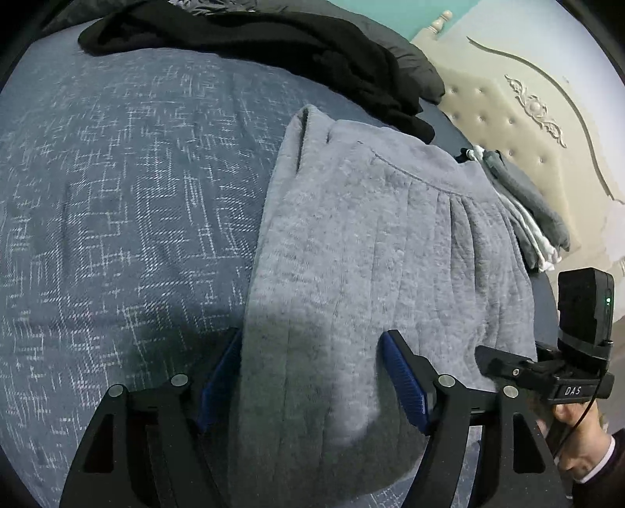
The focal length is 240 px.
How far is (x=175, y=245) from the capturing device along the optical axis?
0.334 feet

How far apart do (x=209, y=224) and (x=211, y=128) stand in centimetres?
8.5

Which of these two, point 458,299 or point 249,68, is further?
point 249,68

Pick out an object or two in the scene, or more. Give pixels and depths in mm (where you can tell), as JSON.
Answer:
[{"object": "padded headboard", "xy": [508, 101]}, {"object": "bed", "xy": [117, 203], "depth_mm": 90}, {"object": "quilted grey garment", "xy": [375, 250], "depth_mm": 125}]

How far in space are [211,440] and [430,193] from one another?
192 mm

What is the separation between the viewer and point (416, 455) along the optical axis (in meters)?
0.089

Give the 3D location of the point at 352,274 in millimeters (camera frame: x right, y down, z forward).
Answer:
(18, 4, 115)

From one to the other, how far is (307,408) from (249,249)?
0.083 meters

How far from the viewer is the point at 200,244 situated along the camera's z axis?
10.9 centimetres

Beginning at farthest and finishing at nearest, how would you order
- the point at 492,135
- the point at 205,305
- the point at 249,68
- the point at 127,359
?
the point at 492,135
the point at 249,68
the point at 205,305
the point at 127,359

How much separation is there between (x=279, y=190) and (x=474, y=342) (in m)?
0.159

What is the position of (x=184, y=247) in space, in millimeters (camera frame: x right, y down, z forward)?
(-62, -9, 104)

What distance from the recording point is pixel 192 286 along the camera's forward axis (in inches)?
3.93

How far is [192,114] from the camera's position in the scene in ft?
0.455

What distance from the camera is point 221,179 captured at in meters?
0.130

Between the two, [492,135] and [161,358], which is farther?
[492,135]

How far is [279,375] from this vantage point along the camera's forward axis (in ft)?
0.293

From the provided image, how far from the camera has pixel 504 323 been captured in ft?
0.441
